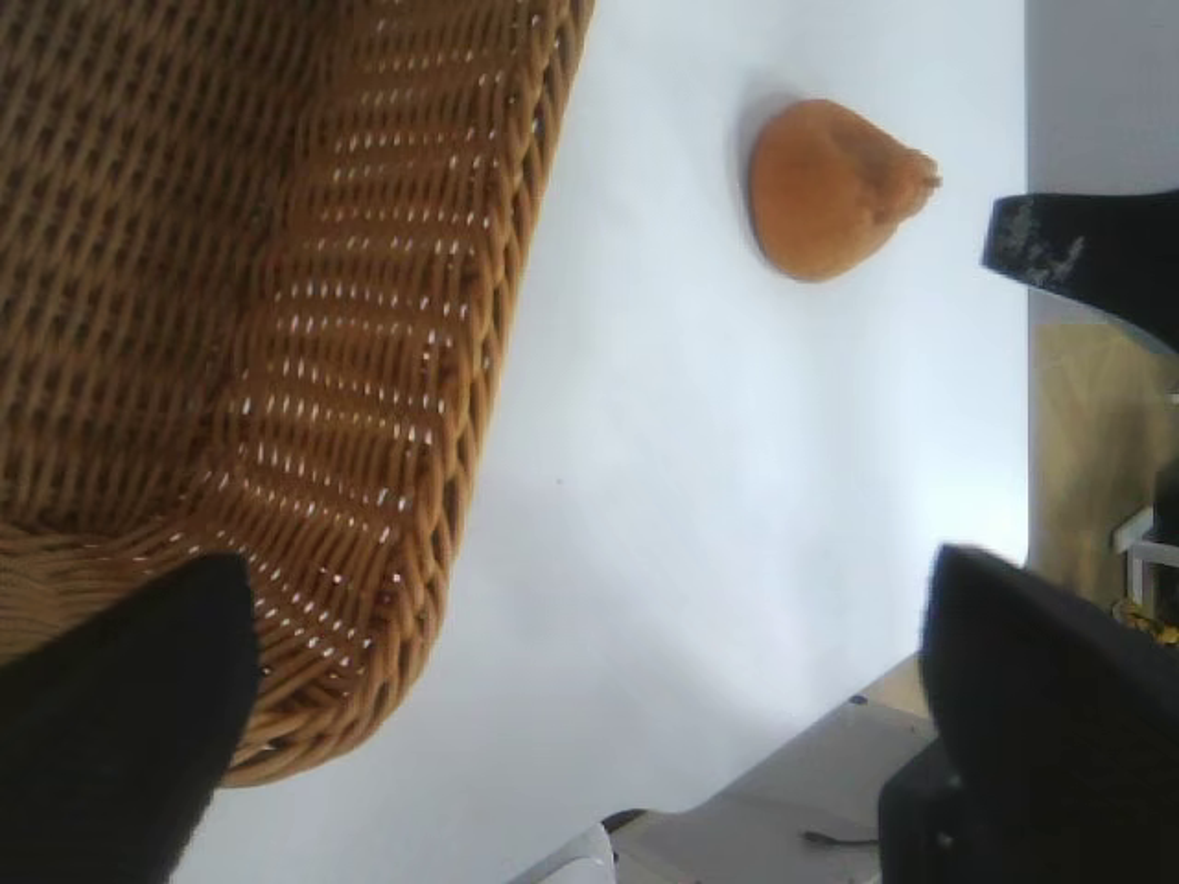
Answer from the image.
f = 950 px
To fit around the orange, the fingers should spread 7.6 centimetres.
